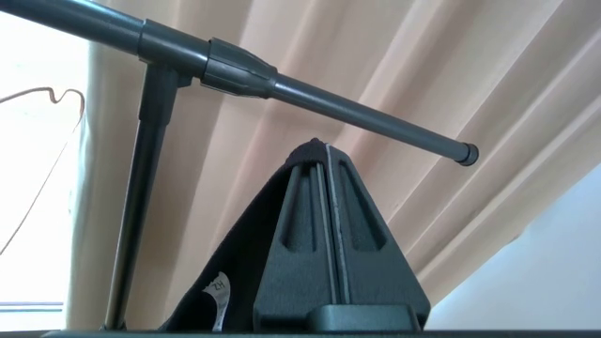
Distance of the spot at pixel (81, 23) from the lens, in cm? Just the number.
17.3
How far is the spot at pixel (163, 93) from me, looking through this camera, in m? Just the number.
0.205
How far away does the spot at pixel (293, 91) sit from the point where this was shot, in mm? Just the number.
225
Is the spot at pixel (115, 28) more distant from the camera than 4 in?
Yes.
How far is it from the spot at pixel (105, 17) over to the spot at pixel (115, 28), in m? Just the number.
0.008
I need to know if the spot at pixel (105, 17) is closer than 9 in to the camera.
Yes.
